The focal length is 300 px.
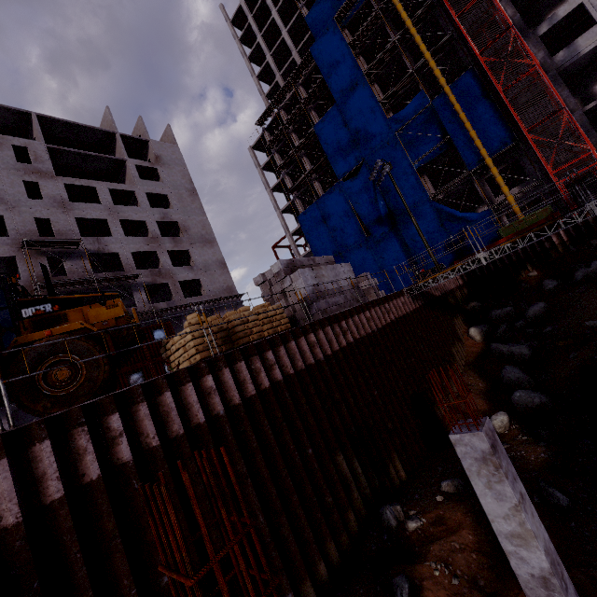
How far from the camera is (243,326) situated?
9414 millimetres

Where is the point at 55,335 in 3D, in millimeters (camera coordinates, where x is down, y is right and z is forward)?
(883, -5822, 7152)

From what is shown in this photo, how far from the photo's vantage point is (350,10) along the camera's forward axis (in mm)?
36750

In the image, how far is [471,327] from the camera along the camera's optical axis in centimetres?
1984

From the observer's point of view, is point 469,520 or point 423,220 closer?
point 469,520

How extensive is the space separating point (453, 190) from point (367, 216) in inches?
357

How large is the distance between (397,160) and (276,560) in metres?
34.7

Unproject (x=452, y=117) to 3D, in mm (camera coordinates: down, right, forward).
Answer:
(-17190, 14627, 28281)

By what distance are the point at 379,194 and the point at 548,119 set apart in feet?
48.8

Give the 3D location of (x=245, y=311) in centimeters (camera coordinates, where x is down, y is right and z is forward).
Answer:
(42, -175, 991)

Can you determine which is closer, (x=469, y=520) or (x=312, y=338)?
(x=469, y=520)

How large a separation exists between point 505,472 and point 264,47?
6171 centimetres

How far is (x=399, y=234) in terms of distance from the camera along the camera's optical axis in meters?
33.2

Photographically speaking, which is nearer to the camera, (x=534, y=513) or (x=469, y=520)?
(x=534, y=513)

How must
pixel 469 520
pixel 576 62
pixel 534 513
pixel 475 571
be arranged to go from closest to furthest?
1. pixel 534 513
2. pixel 475 571
3. pixel 469 520
4. pixel 576 62

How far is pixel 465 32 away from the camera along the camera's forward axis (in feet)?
84.6

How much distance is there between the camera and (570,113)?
888 inches

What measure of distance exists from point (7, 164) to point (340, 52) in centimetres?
3598

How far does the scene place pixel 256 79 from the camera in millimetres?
50188

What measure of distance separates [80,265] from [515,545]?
3430 cm

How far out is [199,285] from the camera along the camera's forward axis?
37.8 metres

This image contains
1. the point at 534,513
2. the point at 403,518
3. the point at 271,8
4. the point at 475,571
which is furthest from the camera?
the point at 271,8

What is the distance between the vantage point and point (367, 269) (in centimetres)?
3631
